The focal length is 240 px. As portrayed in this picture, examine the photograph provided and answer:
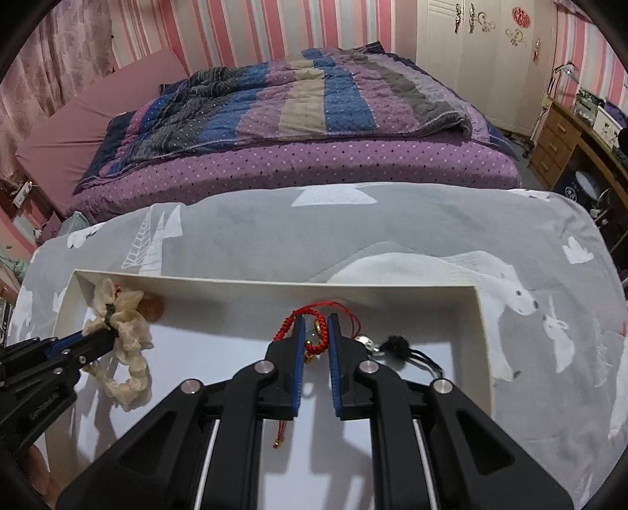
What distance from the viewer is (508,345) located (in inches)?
4.73

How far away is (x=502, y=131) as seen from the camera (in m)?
1.673

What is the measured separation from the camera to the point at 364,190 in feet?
0.680

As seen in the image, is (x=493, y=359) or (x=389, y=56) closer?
(x=493, y=359)

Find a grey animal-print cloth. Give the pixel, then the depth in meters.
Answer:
(274, 235), 0.186 meters

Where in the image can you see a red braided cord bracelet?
(322, 334)

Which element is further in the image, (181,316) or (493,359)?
(181,316)

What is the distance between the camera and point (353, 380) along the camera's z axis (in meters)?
0.071

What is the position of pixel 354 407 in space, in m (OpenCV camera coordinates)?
(0.012, 0.044, 0.061)

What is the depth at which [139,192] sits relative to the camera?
0.766 m

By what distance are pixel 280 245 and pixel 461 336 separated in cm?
14.2

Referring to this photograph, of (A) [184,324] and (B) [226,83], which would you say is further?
(B) [226,83]

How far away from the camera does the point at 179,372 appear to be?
13.2 cm

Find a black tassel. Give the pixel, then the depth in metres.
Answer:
(396, 347), 0.125 metres

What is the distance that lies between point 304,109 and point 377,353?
884 millimetres

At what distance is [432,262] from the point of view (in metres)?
0.162

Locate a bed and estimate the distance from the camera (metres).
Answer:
(294, 117), 0.744 metres

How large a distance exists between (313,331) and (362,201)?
12.2 centimetres

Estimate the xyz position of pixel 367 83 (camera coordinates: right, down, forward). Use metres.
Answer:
(0.258, -0.847, 0.927)

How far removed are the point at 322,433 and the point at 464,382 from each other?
0.289ft

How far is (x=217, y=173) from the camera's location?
735mm
